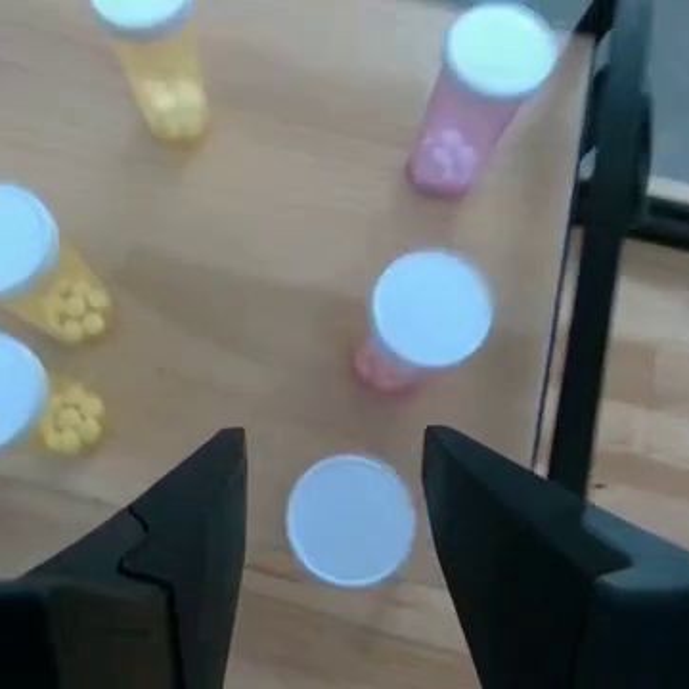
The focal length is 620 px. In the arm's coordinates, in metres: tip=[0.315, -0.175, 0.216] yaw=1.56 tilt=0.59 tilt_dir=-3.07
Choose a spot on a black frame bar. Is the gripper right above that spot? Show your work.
Black frame bar: pixel (590, 288)
Spot straight below the gripper: (341, 457)
Error right in the picture ≈ 0.068 m
Error up in the picture ≈ 0.047 m
Picture right, in the arm's axes = (cos(yaw), sin(yaw)) = (cos(1.56), sin(1.56)) = (0.011, 1.000)
Picture up, in the arm's axes = (-sin(yaw), cos(yaw)) = (-1.000, 0.011)
Move = error right × picture right + error up × picture up = 0.068 × (0.011, 1.000) + 0.047 × (-1.000, 0.011) = (-0.046, 0.069) m
Goal = tip + move = (0.315, -0.175) + (-0.046, 0.069) = (0.269, -0.106) m
Distance to move = √((-0.046)² + 0.069²) = 0.083 m
Lined up (within 0.02 m)? 0.083 ≥ 0.02, so no
